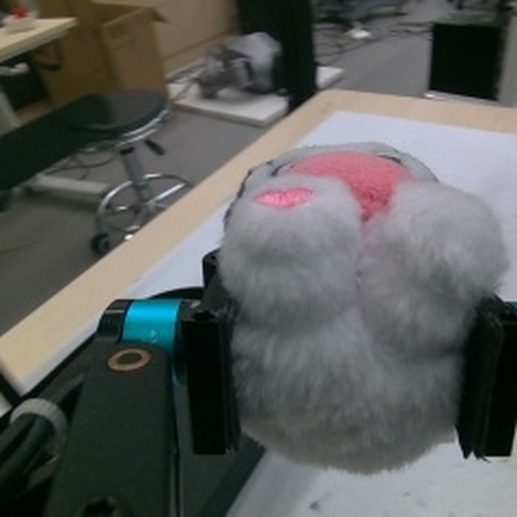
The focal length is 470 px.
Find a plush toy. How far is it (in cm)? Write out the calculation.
Pixel: (362, 263)
Opposite edges: (220, 265), (463, 341)
Size in the image = sqrt((463 - 220)^2 + (341 - 265)^2) = 255 px
Actual size ≈ 4.5 cm
Distance from the camera = focal length * actual size / size in the image = 470 * 4.5 / 255 = 8.3 cm
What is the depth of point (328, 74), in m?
2.578
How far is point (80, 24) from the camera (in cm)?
193.2
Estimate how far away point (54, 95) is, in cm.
229.7
